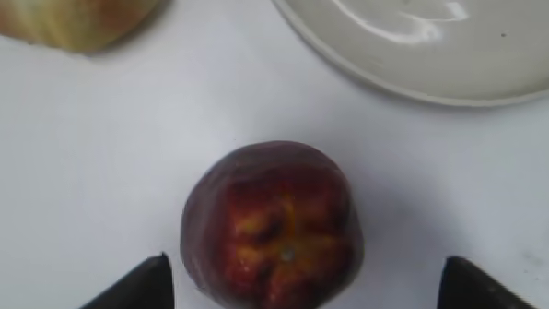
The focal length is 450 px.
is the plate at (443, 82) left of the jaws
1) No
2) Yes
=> 1
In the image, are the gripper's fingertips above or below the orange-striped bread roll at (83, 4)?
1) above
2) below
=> 2
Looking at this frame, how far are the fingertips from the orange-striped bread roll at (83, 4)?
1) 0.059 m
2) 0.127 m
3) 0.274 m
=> 2
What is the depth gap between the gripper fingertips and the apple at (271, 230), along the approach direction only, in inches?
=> 0.7 in.
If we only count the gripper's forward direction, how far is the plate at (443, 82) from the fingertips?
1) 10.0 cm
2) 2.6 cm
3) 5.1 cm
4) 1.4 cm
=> 1
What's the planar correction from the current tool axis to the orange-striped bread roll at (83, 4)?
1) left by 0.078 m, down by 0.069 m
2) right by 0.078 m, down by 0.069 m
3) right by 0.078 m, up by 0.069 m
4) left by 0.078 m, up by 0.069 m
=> 4
